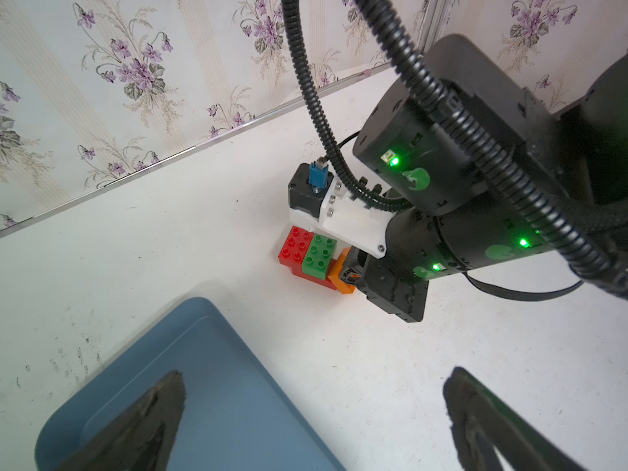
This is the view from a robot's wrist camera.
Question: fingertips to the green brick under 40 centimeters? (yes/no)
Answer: yes

